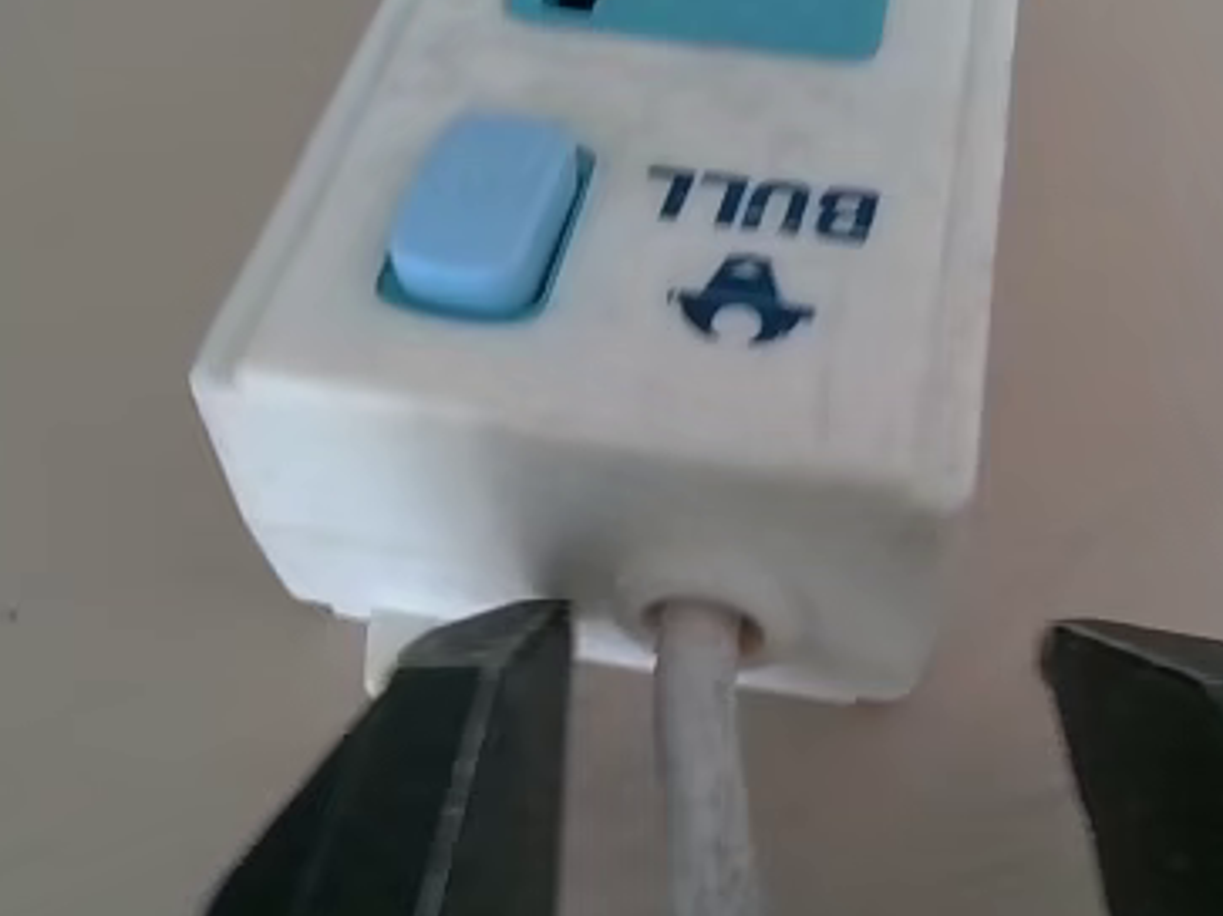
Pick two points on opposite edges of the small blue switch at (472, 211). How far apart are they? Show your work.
Physical span ~ 1.2 cm
Endpoints: (409, 190), (559, 240)
Span in pixels = sqrt((559 - 409)**2 + (240 - 190)**2) = 158 px
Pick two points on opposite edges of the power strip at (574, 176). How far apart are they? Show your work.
Physical span ~ 5.8 cm
Endpoints: (308, 152), (995, 214)
Span in pixels = sqrt((995 - 308)**2 + (214 - 152)**2) = 690 px
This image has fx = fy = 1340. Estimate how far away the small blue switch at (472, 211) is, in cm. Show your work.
Distance from the camera = focal length * physical span / span in pixels = 1340 * 1.2 / 158 = 10.2 cm
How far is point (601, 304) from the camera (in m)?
0.103
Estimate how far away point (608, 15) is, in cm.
12.1
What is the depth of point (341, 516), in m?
0.111
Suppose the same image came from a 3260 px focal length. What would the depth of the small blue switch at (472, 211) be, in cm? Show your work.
Distance from the camera = focal length * physical span / span in pixels = 3260 * 1.2 / 158 = 24.8 cm
